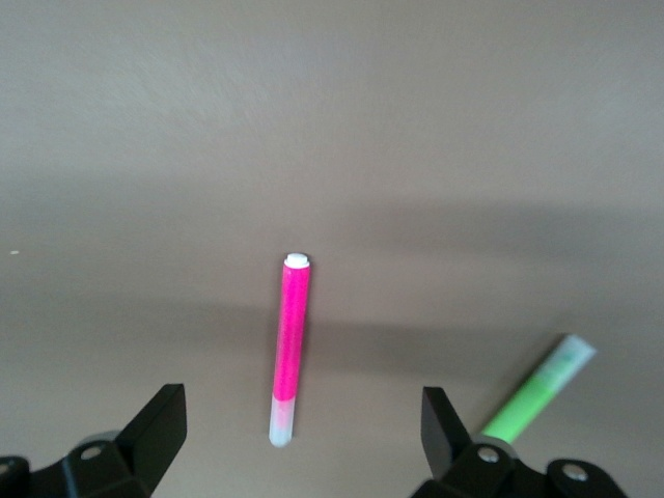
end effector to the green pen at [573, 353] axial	82 mm.
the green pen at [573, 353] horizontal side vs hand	Right.
